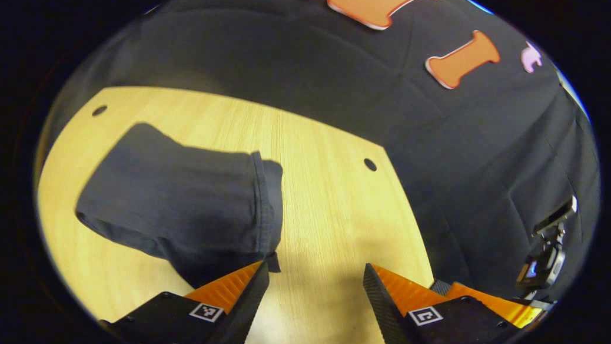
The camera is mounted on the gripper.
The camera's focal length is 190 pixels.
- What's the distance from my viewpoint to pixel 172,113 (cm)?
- 40.4 centimetres.
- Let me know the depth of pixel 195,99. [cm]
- 45.1 centimetres.
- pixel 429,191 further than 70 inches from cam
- No.
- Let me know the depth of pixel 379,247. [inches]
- 15.4 inches.
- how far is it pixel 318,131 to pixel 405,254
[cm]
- 48.6 centimetres.
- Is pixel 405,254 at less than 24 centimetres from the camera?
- No.
